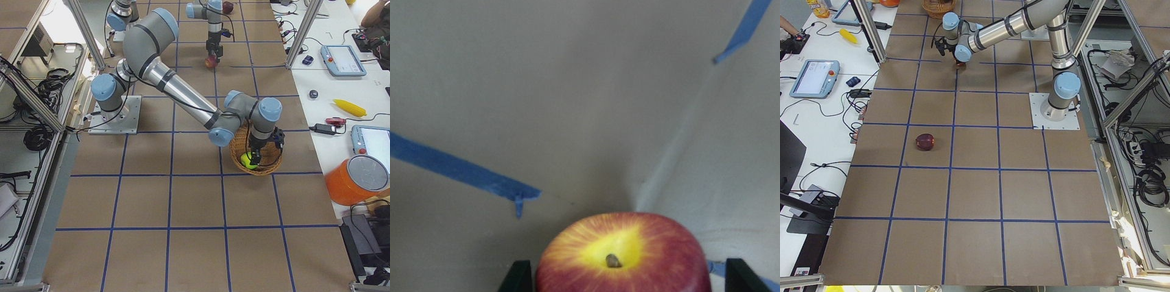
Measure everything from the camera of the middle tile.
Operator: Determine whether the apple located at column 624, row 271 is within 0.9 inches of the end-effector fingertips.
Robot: No
